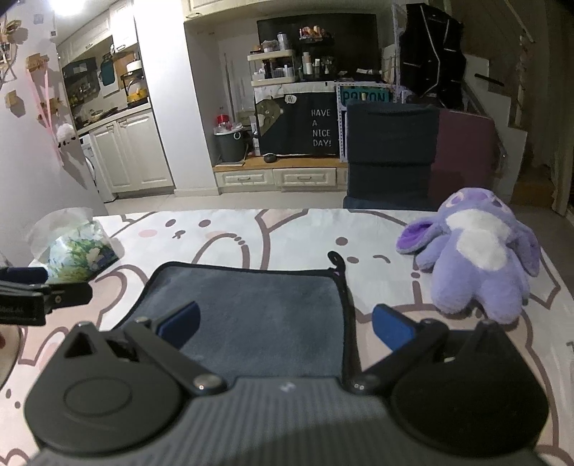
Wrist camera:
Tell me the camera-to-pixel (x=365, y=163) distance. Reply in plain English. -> Pixel (x=365, y=163) sits about 1.021 m away.
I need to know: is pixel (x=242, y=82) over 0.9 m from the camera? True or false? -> true
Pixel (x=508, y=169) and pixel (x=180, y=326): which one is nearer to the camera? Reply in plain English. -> Pixel (x=180, y=326) is nearer.
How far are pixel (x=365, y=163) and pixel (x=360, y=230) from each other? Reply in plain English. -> roughly 0.688 m
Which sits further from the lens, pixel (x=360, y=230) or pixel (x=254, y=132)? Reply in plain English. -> Pixel (x=254, y=132) is farther.
